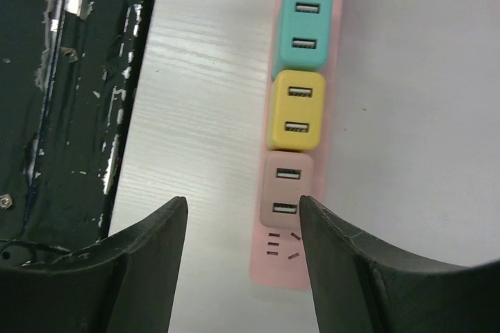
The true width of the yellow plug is 2.7 centimetres.
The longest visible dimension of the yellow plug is 4.0 centimetres.
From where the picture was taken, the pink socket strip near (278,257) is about 20.1 centimetres away.
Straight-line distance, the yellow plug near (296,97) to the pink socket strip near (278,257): 10.7 centimetres.
